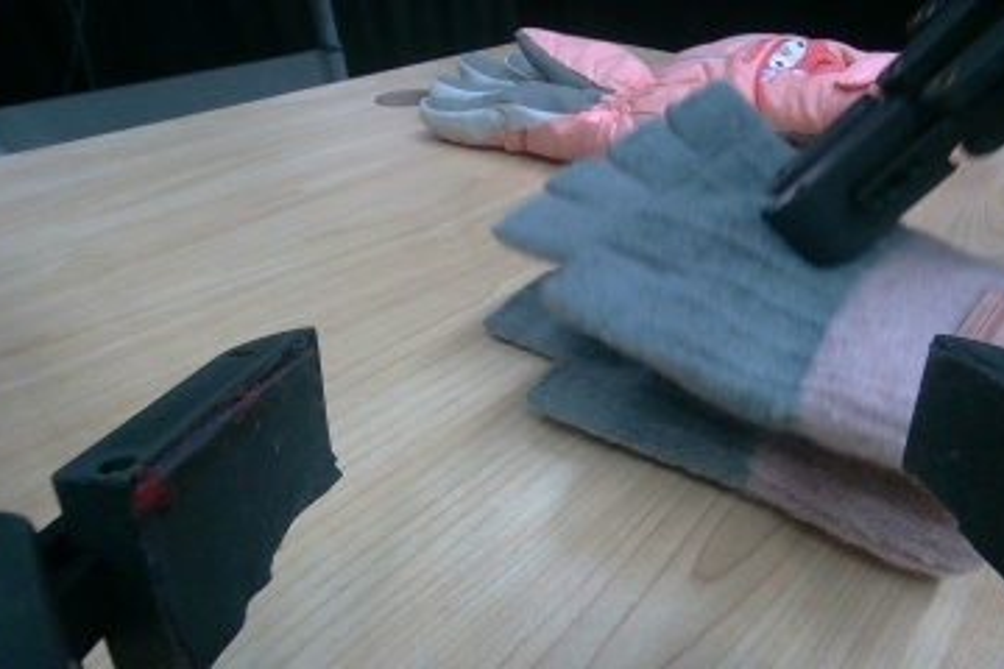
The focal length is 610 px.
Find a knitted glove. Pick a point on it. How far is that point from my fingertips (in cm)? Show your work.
Where the fingertips would meet: at (612, 375), depth ≈ 11.4 cm
Knitted glove: at (598, 394), depth ≈ 18.0 cm
Ahead = object depth - fingertip depth = 18.0 - 11.4 = 6.6 cm
Right of the fingertips ≈ 0.2 cm
Down from the fingertips ≈ 1.0 cm
Total distance = √(ahead² + right² + down²) = √(6.6² + 0.2² + 1.0²) = 6.7 cm
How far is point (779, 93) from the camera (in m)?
0.340
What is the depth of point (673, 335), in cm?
14.8
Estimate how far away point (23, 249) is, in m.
0.274
